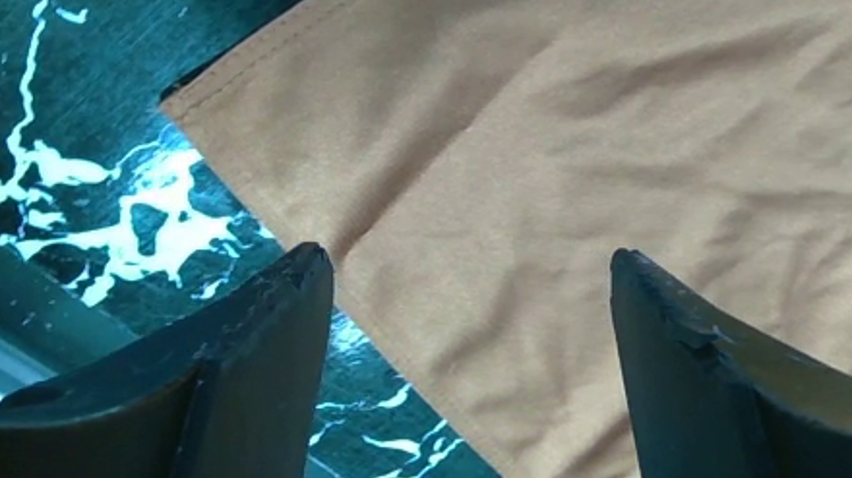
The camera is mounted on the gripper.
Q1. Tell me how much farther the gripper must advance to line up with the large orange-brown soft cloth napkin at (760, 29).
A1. Approx. 9.9 cm

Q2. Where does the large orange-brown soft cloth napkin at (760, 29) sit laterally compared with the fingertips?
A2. Right by 8.5 cm

